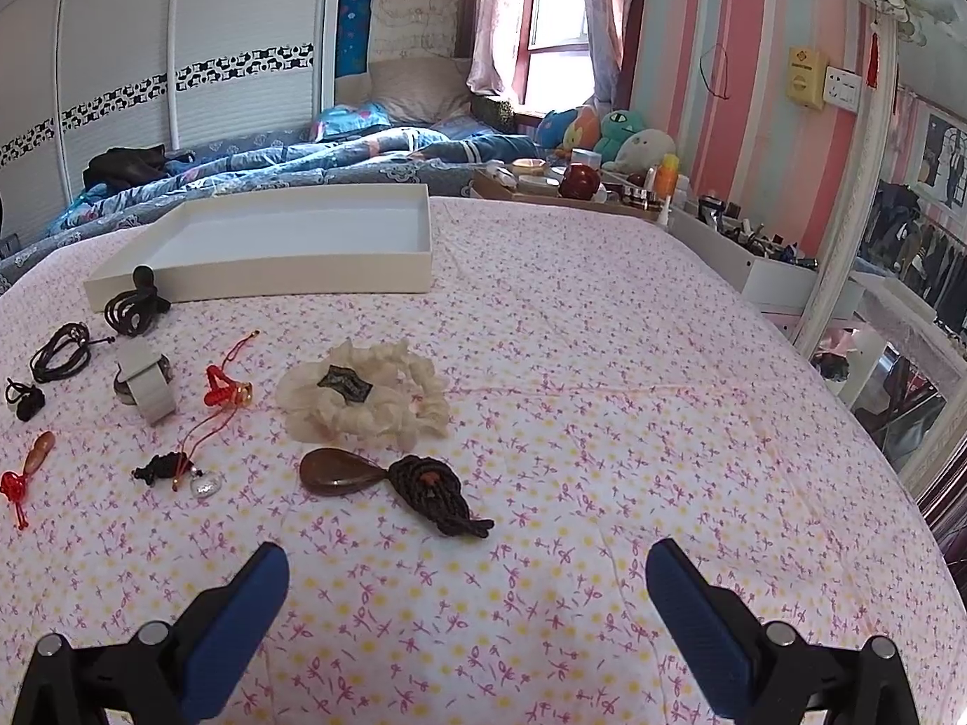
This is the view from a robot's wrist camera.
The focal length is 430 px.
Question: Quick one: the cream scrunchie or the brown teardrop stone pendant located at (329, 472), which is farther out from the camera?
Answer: cream scrunchie

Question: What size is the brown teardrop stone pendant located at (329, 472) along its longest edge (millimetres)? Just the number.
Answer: 39

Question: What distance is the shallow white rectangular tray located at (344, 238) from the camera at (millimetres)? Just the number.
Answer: 399

